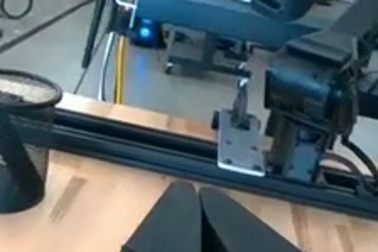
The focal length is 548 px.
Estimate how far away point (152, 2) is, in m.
0.902
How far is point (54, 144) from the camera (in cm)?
58.0
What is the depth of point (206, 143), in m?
0.623
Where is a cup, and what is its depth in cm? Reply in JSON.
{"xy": [0, 143], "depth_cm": 44.7}
